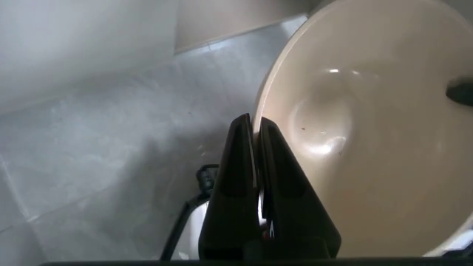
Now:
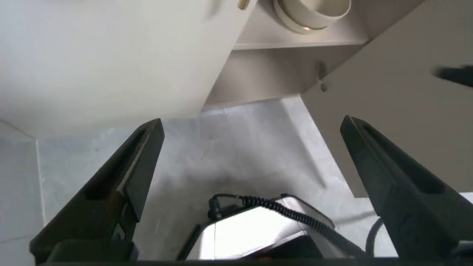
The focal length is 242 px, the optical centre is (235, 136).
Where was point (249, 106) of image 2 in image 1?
[241, 37]
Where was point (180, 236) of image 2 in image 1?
[178, 201]
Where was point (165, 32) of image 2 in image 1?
out of view
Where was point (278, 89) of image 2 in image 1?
[277, 10]
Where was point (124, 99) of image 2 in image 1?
[48, 61]
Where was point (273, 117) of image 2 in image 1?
[273, 48]
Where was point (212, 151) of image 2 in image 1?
[201, 102]
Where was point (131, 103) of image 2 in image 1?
[65, 64]
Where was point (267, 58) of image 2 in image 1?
out of view
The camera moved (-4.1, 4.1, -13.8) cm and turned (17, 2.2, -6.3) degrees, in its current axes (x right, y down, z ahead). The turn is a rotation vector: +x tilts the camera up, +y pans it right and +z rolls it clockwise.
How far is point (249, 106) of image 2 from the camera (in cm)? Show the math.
Match in image 1: (241, 37)
Lens distortion: small
Corrected for the turn = (241, 37) rotated by (-17, -2.2, 6.3) degrees = (238, 114)
Parallax in x = 238 - 249 = -11 px
Pixels from centre = 238 - 235 = 3 px
Depth = (focal length * move right - pixels from centre * move ahead) / parallax = (242 * (-4.1) - 3 * (-13.8)) / (-11) = (-992.2 - (-41.4)) / (-11) = -950.8 / (-11) = 86.4 cm
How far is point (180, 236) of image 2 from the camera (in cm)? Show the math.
Match in image 1: (178, 201)
Lens distortion: small
Corrected for the turn = (178, 201) rotated by (-17, -2.2, 6.3) degrees = (147, 280)
Parallax in y = 280 - 236 = 44 px
Pixels from centre = 280 - 136 = 144 px
Depth = (focal length * move down - pixels from centre * move ahead) / parallax = (242 * 4.1 - 144 * (-13.8)) / 44 = (992.2 - (-1987.2)) / 44 = 2979.4 / 44 = 67.7 cm
